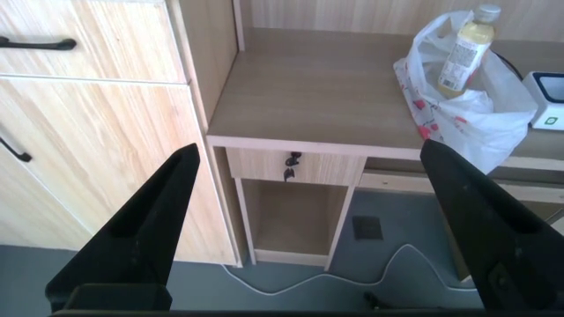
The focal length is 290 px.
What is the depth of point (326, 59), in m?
0.72
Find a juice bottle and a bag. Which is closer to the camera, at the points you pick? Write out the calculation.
Juice bottle: pixel (477, 33), depth ≈ 54.5 cm
Bag: pixel (477, 121), depth ≈ 45.1 cm
Comparison: 45.1 < 54.5
Closer to the camera: bag
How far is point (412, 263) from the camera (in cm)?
107.2
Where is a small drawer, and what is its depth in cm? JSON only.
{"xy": [256, 164], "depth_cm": 61.2}
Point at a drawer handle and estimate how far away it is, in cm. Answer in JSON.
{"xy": [65, 45], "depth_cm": 41.1}
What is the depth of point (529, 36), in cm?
79.5
